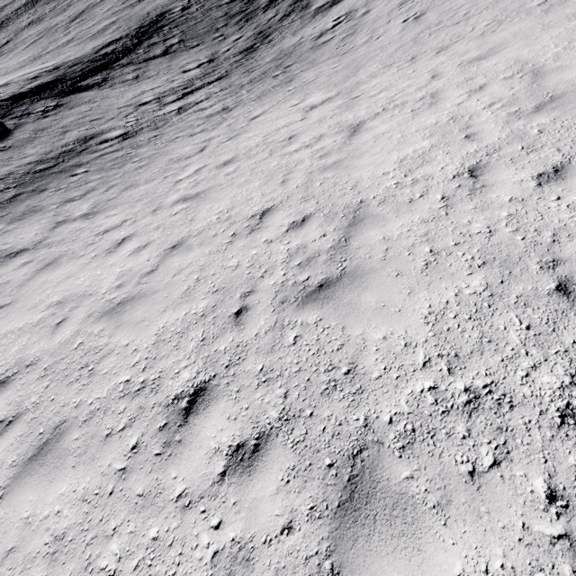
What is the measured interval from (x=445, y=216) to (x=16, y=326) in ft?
28.7

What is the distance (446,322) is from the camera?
11.2 ft

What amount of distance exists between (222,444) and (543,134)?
7.22 meters

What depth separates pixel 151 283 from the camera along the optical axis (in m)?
5.96

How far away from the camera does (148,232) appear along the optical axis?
7.70 m

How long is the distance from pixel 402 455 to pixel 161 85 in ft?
81.0

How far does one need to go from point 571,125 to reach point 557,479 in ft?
19.4

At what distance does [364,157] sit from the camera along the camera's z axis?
22.8 ft

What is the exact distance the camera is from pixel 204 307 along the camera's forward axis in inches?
194

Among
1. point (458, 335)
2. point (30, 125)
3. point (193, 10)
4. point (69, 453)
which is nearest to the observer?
point (458, 335)

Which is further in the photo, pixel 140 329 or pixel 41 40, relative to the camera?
pixel 41 40

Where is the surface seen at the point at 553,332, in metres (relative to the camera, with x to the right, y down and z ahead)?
(2.72, 0.46, 2.96)

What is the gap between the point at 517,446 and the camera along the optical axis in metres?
2.45

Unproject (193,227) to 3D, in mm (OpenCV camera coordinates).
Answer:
(-2322, -1500, 7109)

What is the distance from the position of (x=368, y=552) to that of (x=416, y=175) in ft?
19.1

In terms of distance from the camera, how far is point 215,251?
19.9 ft

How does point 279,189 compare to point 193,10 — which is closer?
point 279,189

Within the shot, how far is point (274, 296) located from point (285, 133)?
24.1 ft

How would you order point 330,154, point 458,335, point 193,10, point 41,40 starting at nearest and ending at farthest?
point 458,335, point 330,154, point 193,10, point 41,40

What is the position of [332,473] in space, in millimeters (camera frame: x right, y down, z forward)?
(427, 1781, 2760)

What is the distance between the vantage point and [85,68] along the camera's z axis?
995 inches

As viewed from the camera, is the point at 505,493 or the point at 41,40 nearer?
the point at 505,493

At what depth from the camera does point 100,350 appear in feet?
16.2
